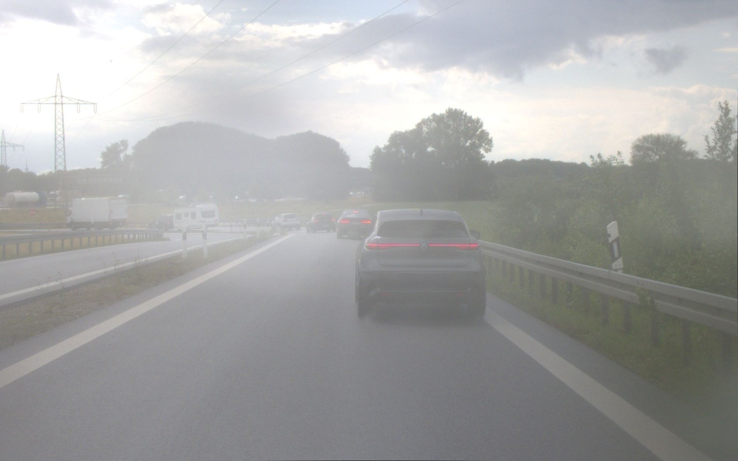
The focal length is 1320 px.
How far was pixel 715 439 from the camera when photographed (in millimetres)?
8710

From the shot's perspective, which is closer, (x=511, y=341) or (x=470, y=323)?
(x=511, y=341)

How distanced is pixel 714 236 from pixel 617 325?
4813 millimetres

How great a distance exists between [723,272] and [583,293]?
2.62 metres

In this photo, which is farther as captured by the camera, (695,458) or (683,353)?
(683,353)

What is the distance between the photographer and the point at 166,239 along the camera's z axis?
4002 centimetres

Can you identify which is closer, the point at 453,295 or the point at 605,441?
the point at 605,441

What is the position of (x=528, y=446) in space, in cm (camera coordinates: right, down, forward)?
(104, 141, 847)

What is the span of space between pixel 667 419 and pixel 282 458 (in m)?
3.05

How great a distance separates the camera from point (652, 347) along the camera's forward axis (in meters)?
14.3

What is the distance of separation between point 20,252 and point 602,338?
6.81 meters

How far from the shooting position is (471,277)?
16.8 m

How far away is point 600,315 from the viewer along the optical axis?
18037mm

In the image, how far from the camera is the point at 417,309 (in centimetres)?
1681

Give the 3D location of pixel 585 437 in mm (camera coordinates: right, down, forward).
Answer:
(1471, 1417, 8861)

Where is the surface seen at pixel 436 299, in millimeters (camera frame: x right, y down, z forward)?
(887, 935, 16839)

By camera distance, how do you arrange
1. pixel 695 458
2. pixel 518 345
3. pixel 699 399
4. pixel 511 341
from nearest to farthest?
pixel 695 458 → pixel 699 399 → pixel 511 341 → pixel 518 345

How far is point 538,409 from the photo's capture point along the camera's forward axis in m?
9.98

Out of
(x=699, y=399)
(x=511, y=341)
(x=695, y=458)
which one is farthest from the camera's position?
(x=511, y=341)

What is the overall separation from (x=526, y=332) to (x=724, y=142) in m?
7.98

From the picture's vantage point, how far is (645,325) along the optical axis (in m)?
15.9

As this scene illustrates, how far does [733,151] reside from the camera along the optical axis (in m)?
22.1

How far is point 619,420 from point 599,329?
6436 millimetres
